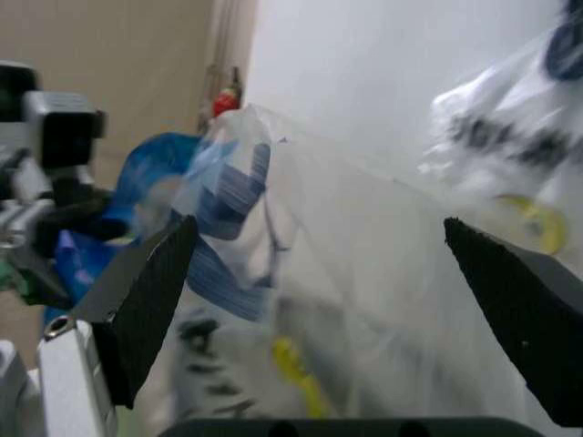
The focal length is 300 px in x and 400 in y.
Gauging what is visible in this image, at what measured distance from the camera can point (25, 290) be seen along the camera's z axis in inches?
7.10

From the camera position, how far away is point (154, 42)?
1940 mm

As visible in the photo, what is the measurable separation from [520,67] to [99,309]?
525 millimetres

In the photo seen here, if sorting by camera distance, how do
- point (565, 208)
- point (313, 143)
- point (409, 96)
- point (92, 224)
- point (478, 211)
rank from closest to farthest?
point (92, 224)
point (565, 208)
point (478, 211)
point (409, 96)
point (313, 143)

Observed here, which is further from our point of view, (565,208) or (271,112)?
(271,112)

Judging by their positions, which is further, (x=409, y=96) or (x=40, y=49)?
(x=40, y=49)

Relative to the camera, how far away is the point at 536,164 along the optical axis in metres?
0.379

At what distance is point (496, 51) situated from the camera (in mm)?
445

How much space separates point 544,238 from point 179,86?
219.7 cm

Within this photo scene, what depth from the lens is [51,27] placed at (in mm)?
1623

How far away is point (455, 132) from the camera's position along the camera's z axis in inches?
17.92

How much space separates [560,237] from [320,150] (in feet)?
1.493

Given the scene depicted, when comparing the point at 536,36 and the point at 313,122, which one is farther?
the point at 313,122

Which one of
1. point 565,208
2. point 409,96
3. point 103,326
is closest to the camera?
point 103,326

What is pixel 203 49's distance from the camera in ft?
7.043

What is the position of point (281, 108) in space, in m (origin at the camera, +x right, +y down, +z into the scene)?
(-0.020, -0.235, 0.810)

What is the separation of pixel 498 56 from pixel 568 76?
4.05 inches

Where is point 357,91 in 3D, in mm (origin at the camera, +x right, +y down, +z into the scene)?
(147, -210, 628)

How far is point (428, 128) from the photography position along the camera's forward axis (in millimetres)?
514

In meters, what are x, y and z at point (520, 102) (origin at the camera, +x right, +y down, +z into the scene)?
(0.316, -0.124, 0.398)

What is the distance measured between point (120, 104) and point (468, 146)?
2.061 meters

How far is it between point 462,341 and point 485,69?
0.312 m

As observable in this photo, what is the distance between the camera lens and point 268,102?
0.852m
